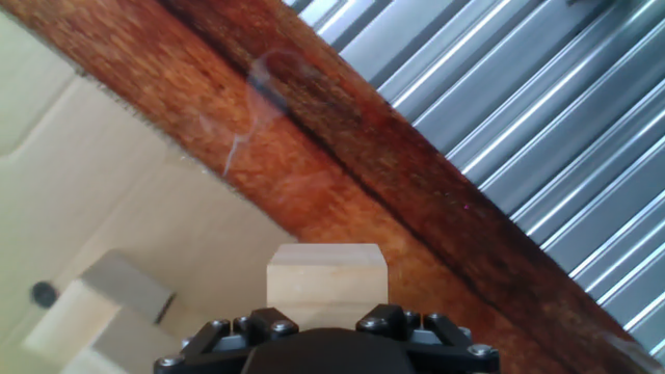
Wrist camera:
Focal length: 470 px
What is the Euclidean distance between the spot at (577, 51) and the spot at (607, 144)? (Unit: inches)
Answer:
Somewhere around 3.2 in.
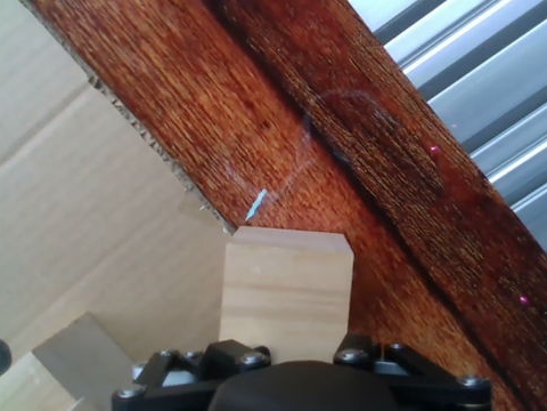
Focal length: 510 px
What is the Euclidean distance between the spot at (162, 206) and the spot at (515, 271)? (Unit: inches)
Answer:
Somewhere around 8.2 in.
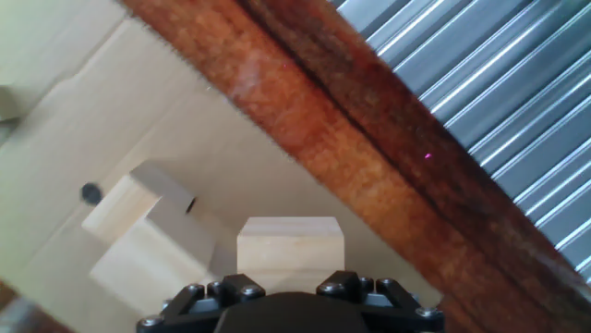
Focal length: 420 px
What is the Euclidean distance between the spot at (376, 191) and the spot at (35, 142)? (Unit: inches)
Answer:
Somewhere around 13.5 in.
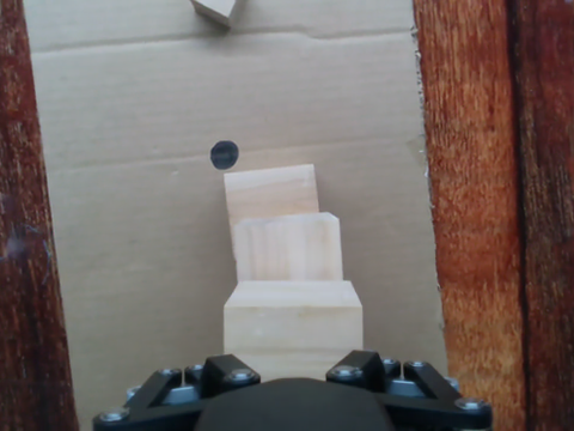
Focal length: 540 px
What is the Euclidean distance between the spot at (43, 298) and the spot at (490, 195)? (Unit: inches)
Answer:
Somewhere around 14.1 in.
